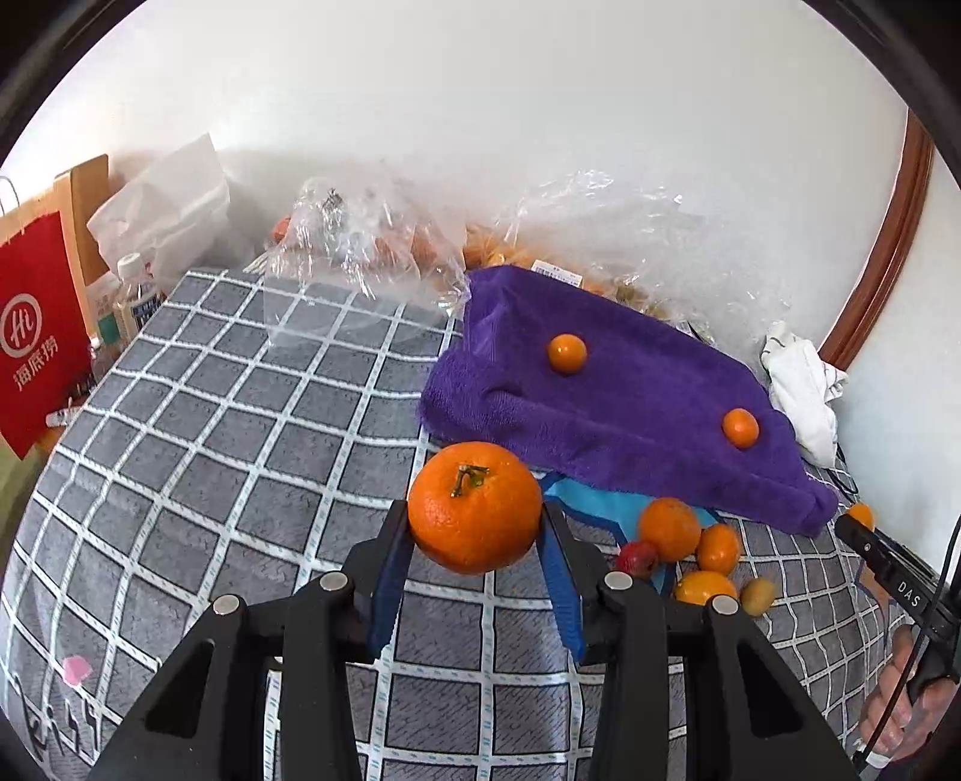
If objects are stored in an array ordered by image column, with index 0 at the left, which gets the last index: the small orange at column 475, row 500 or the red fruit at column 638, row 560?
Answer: the red fruit
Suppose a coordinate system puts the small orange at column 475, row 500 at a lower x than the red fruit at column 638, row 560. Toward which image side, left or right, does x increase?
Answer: right
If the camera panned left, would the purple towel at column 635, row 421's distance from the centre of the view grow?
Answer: yes
